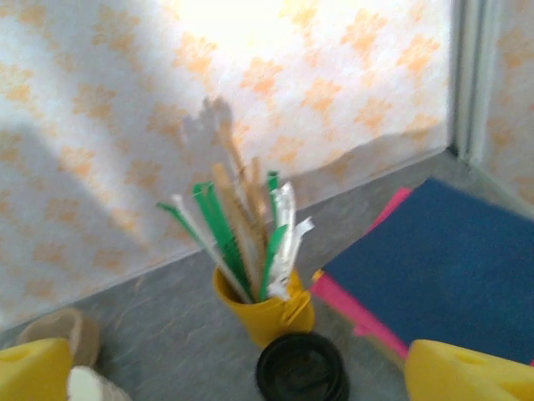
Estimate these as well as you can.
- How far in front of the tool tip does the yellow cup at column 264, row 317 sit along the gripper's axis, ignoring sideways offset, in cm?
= 24.0
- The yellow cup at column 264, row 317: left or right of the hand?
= right
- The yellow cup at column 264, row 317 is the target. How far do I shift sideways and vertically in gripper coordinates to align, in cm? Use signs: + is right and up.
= 2.6, -19.4
